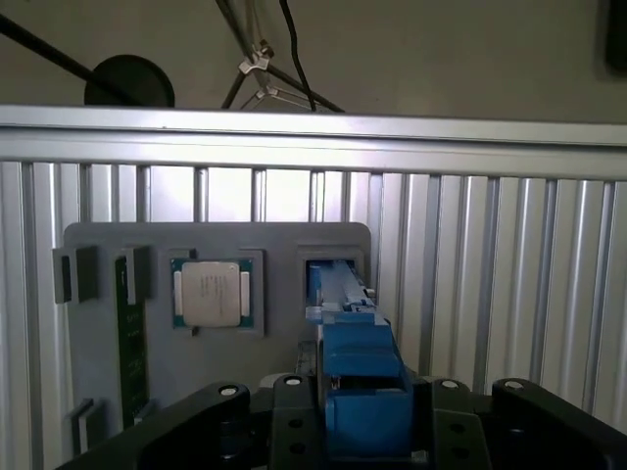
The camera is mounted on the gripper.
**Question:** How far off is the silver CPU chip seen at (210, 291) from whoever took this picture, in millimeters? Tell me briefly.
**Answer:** Somewhere near 246 mm.

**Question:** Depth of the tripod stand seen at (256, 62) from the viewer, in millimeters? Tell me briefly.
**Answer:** Approximately 716 mm.

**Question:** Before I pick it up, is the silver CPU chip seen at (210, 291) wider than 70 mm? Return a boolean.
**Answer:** False

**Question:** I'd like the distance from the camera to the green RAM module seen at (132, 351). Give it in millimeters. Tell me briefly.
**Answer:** Approximately 248 mm.

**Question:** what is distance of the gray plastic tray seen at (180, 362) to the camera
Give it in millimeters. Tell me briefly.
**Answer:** 264 mm or so.

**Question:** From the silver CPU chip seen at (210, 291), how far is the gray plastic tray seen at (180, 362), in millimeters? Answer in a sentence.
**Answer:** They're about 60 mm apart.

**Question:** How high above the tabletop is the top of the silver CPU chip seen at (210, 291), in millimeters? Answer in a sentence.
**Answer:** Its top is 22 mm up.

